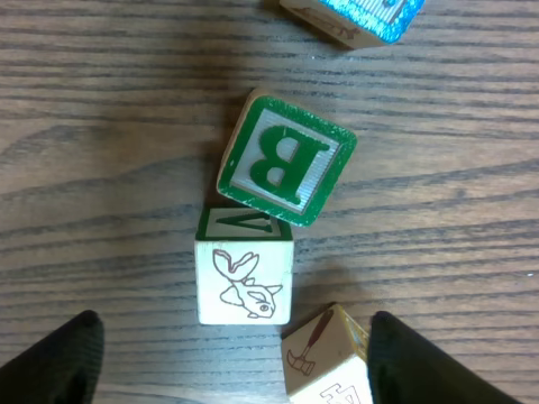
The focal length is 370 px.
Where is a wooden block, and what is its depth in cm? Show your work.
Location: (289, 150)
Edge pixels: (233, 139), (335, 183)
Apparent size = sqrt((335 - 233)**2 + (183 - 139)**2) = 111 px
Physical size ~ 3.0 cm
Distance from the camera = focal length * physical size / apparent size = 370 * 3.0 / 111 = 10.0 cm
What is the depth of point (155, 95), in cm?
12.3
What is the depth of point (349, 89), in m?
0.120
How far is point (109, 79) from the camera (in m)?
0.122
